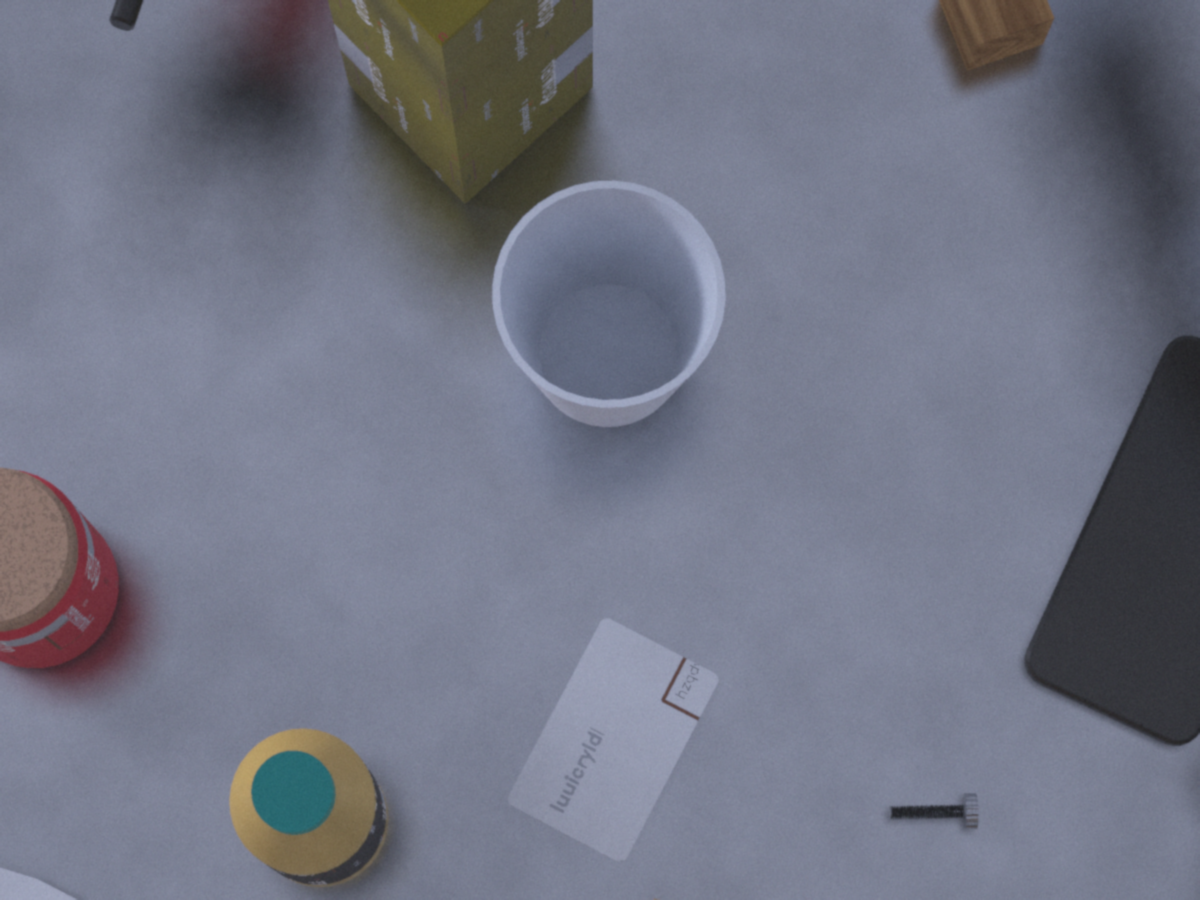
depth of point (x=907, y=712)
1.34 m
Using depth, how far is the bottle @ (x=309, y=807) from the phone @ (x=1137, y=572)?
0.36 m
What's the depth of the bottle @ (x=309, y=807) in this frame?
1.20 m
